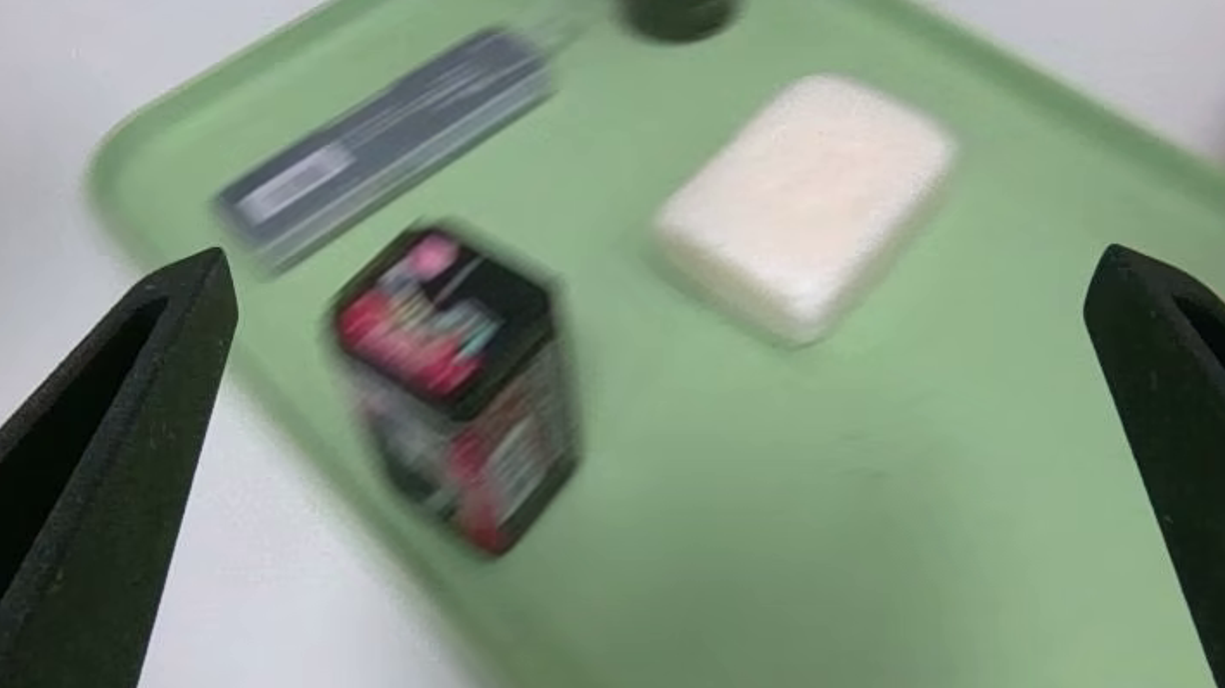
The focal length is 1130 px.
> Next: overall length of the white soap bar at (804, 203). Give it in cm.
about 8.9 centimeters
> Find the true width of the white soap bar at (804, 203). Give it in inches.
about 2.5 inches
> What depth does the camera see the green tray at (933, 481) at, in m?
about 0.310 meters
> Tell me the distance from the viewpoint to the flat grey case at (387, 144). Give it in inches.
about 15.0 inches
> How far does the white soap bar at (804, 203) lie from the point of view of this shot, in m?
about 0.335 meters
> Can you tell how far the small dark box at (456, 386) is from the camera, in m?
about 0.241 meters
